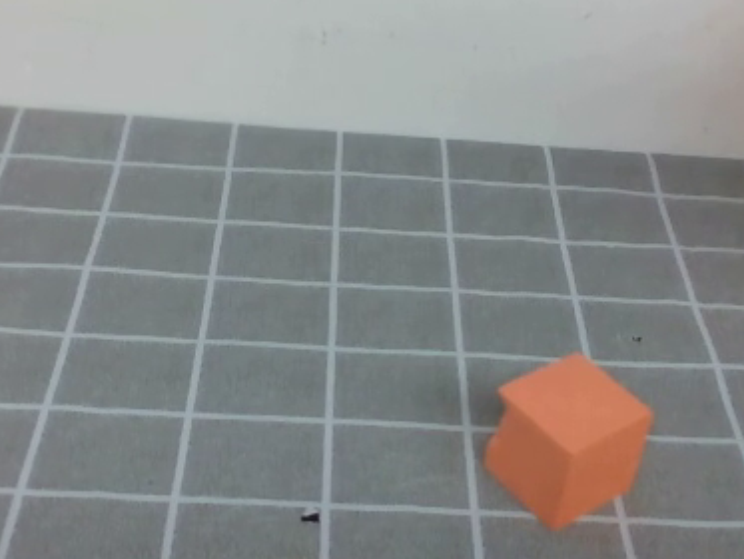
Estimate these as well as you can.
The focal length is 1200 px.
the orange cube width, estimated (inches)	2
